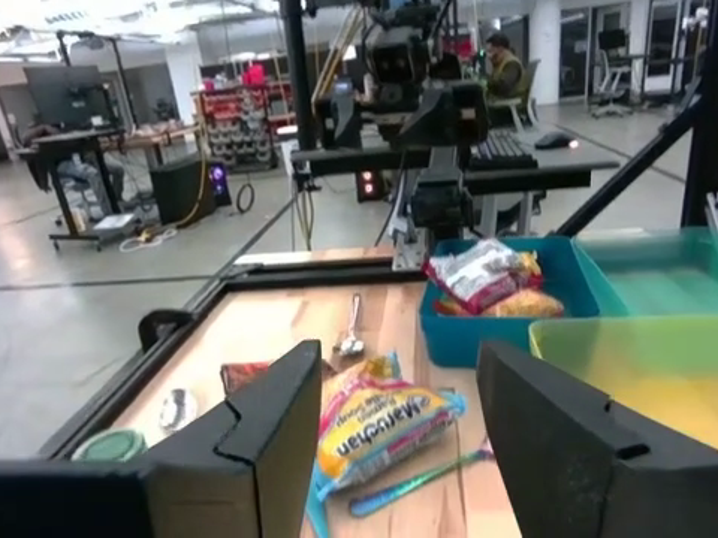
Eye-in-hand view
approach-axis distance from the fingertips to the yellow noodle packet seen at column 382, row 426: 24 cm
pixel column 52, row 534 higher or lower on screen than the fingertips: lower
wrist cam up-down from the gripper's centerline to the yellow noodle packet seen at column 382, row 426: 20 cm down
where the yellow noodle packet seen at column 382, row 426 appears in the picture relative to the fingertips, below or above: below
